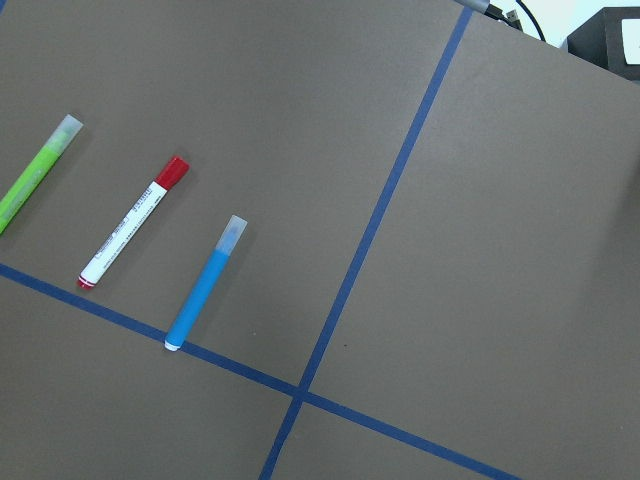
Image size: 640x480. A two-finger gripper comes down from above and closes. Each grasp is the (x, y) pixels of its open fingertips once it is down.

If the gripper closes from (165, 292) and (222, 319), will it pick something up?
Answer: Yes

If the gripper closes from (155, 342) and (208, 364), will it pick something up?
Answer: No

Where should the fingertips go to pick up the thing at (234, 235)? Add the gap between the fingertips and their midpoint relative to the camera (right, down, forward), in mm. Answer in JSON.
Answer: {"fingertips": [[188, 272], [224, 291]], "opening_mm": 37, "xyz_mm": [-104, 40, 422]}

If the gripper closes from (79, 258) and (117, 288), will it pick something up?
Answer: No

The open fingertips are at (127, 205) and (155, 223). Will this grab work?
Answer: Yes

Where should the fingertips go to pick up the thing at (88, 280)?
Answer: [[118, 211], [150, 235]]

